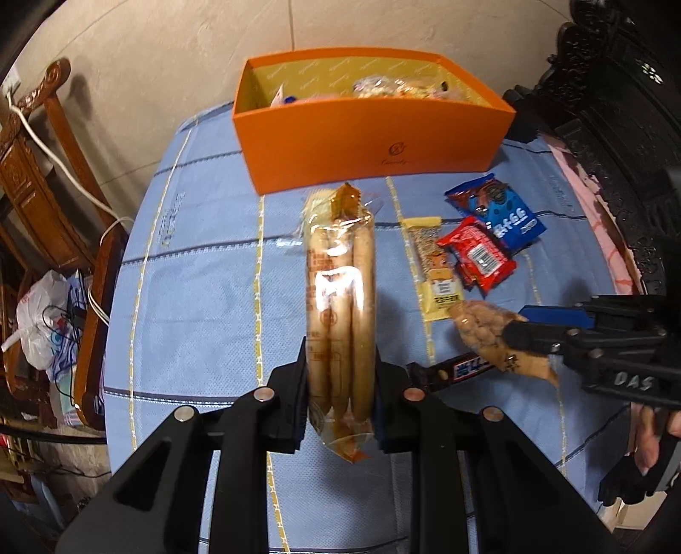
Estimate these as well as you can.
the depth at the orange box seen at (374,141)? Round it. Reply in plain English.
The depth is 10 inches.

Length of the straight line joining the blue cloth-covered worktop seen at (204,272) and the orange box seen at (374,141)? Round it. Reply in plain English.
Close to 9 inches.

What's nearer the camera in this picture, the dark bar seen at (451,371) or the blue cloth-covered worktop seen at (204,272)? Reply in plain English.
The dark bar sits closer.

The surface at (479,206) to the dark bar seen at (451,371), how far? Round it. Reply in plain English.
7 inches or so.

Identify the one closer to the camera: the surface at (527,339) or the surface at (319,309). Reply in plain English.
The surface at (319,309) is nearer.

